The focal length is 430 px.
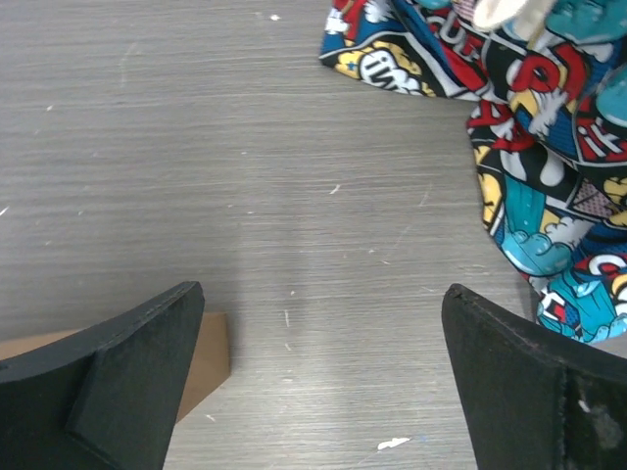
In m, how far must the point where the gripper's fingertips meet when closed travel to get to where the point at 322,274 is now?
0.27

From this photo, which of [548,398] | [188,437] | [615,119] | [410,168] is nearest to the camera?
[548,398]

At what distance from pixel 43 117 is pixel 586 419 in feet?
1.75

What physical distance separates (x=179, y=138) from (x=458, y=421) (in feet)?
1.29

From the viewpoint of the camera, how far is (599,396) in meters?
0.06

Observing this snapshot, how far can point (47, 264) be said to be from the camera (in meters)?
0.42

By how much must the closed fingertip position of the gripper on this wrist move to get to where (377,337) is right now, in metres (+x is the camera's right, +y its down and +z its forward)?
(0.060, 0.078, 0.253)

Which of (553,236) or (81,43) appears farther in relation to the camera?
(81,43)

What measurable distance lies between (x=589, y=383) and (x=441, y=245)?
36.4 cm

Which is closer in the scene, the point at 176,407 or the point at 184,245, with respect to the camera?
the point at 176,407

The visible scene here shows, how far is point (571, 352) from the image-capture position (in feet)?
0.27

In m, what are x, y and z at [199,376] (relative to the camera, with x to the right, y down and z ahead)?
(-0.088, 0.110, 0.330)

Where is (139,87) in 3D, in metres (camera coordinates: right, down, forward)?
(-0.186, -0.158, 0.460)

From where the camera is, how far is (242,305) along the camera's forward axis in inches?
16.20

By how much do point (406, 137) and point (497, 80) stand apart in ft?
0.33

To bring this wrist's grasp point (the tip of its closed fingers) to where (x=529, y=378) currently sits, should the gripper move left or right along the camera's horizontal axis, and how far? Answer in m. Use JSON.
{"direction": "right", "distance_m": 0.042}

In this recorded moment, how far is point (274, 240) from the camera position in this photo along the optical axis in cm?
42.4

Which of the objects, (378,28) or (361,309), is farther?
(378,28)

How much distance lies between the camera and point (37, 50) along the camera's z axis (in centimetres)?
47.2

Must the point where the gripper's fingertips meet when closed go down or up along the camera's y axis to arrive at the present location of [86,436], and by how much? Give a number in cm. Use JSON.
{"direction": "down", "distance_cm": 1.8}

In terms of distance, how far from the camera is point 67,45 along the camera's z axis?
0.47 m

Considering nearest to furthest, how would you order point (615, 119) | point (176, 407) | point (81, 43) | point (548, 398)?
point (548, 398) < point (176, 407) < point (615, 119) < point (81, 43)

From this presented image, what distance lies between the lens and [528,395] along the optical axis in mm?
83

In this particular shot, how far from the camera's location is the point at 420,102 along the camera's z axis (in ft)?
1.47

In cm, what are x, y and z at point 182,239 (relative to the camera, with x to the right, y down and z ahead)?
(-13.0, 0.4, 42.6)

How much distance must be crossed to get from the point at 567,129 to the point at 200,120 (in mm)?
342

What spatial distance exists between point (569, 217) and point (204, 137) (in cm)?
37.0
